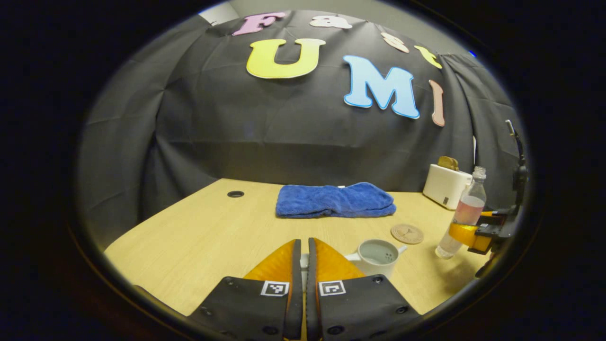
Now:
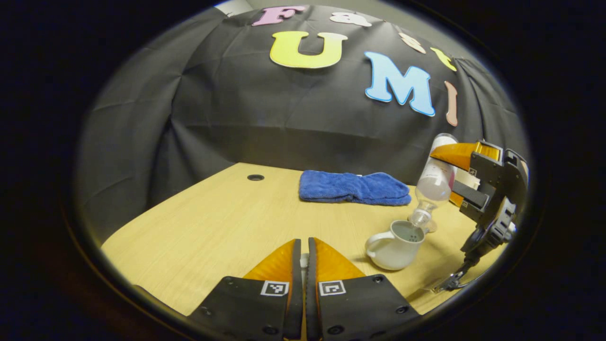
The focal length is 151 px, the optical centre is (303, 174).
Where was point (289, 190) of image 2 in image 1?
[267, 206]
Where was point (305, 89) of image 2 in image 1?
[281, 101]
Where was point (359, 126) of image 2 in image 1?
[339, 136]
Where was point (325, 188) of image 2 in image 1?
[302, 204]
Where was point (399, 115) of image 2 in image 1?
[381, 121]
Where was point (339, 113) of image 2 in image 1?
[317, 123]
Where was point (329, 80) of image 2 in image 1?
[306, 89]
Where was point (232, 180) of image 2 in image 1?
[213, 196]
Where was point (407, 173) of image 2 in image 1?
[392, 181]
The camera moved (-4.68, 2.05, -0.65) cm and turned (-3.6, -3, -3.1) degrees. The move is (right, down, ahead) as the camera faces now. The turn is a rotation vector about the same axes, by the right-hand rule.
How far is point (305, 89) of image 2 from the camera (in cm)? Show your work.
In image 1: (281, 101)
Lens distortion: too large to triangulate
Depth ≈ 50.5 cm
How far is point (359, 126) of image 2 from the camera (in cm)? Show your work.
In image 1: (339, 136)
Lens distortion: too large to triangulate
Depth ≈ 54.7 cm
